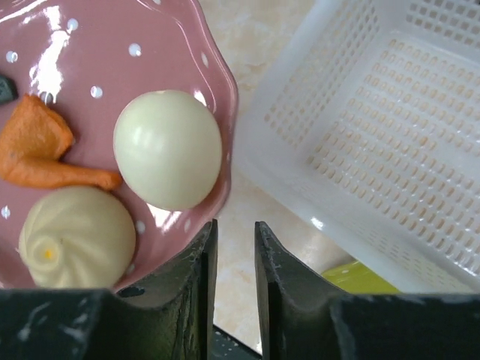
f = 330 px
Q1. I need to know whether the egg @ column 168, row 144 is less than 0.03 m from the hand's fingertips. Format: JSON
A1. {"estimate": false}

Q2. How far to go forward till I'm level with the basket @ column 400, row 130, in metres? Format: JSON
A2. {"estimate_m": 0.180}

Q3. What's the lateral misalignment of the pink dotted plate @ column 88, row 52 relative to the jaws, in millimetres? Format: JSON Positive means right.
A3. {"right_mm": -82}

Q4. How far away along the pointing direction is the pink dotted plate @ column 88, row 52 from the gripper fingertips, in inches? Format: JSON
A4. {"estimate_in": 3.5}

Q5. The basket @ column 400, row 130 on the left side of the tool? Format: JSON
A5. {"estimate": false}

